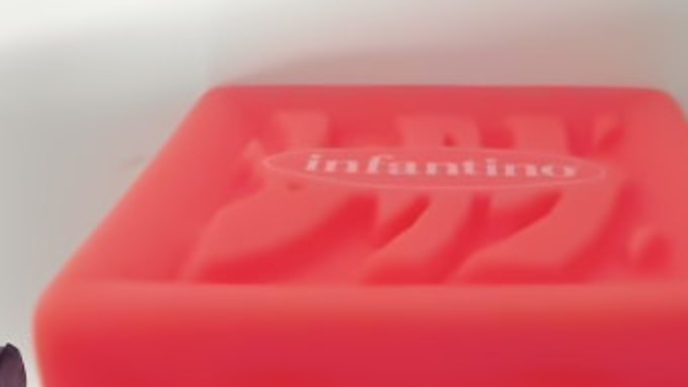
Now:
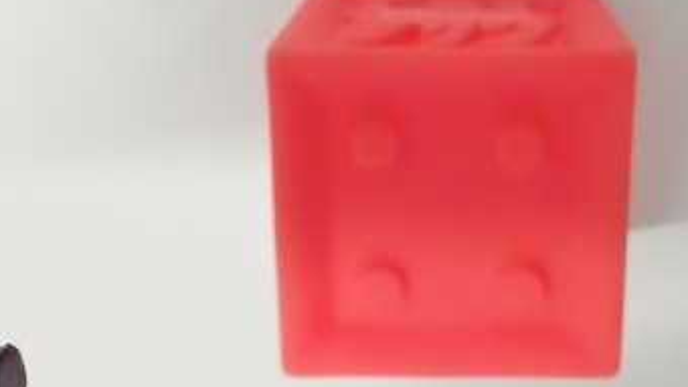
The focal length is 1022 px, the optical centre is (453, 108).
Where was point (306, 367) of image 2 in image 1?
out of view
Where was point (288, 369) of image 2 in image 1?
out of view
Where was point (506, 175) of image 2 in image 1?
out of view
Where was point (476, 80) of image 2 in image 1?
[482, 351]
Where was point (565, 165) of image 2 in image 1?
out of view
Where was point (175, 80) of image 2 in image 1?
out of view
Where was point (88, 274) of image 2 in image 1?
out of view
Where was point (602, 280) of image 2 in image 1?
out of view
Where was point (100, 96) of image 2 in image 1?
out of view
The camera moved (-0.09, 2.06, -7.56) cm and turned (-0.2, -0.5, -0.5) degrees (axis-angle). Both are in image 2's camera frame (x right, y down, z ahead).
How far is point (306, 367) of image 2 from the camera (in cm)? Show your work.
Same point in image 1: out of view, so can't triangulate
Depth: about 16.0 cm
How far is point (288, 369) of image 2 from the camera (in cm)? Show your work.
Same point in image 1: out of view, so can't triangulate
Depth: about 16.1 cm
